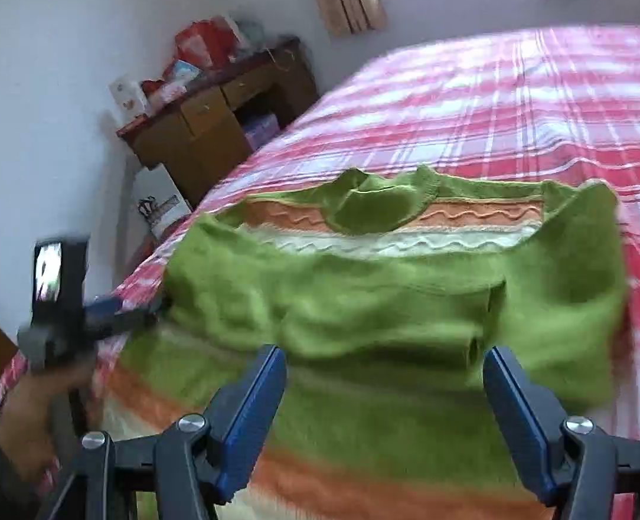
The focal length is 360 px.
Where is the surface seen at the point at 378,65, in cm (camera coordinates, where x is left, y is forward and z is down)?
(-17.6, 109.9, -66.2)

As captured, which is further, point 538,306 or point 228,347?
point 228,347

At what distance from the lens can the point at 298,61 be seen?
2.121 meters

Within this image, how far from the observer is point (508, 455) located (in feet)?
0.465

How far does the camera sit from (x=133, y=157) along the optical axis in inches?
73.41

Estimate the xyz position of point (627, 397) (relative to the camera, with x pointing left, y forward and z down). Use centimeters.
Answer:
(-15.3, 12.5, 7.3)

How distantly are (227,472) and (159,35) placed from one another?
8.410 ft

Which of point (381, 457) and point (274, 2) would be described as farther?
point (274, 2)

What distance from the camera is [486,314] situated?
0.677 feet

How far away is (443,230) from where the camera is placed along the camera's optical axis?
0.984ft

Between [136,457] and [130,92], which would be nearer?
[136,457]

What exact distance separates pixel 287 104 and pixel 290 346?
6.986ft

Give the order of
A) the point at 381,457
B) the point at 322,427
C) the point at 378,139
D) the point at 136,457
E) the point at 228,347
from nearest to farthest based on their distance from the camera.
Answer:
the point at 136,457 → the point at 381,457 → the point at 322,427 → the point at 228,347 → the point at 378,139

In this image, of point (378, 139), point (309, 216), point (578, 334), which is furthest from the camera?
point (378, 139)

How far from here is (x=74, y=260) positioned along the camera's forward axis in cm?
27.2

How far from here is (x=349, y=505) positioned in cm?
16.0

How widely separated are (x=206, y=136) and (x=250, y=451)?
1769 millimetres

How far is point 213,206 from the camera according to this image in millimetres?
599

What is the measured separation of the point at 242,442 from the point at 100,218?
81.11 inches

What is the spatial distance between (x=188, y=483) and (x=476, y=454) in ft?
0.487

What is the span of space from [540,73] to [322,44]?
6.357 feet

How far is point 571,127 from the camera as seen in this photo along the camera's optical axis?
336 millimetres

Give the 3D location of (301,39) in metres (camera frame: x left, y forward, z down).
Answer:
(0.177, 2.122, -1.469)
